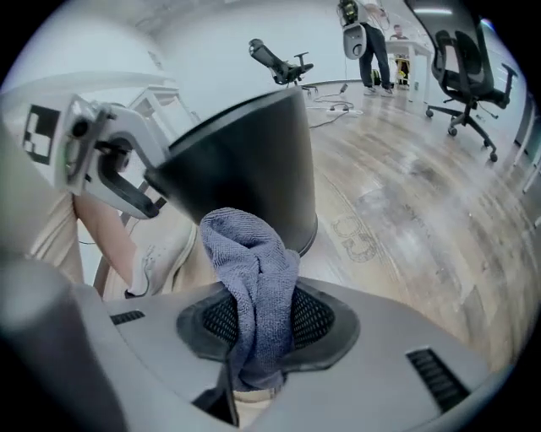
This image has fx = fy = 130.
How far away from the viewer does the spot at (164, 261) sit? Give it in inches. Number only.
10.9
How far away from the viewer does the blue-grey cloth at pixel (253, 278) sit? Give it in inches. Number only.
3.0
How far away from the viewer does the spot at (242, 251) sit? Give it in inches. Number only.
3.3
How far away from the viewer does the spot at (262, 316) sit? Give it in inches. Number only.
2.7
How far away from the viewer does the spot at (368, 169) sit? Give it in inches. Number only.
13.1
How far away from the viewer does the spot at (233, 263) sit? Give it in inches. Number only.
3.1
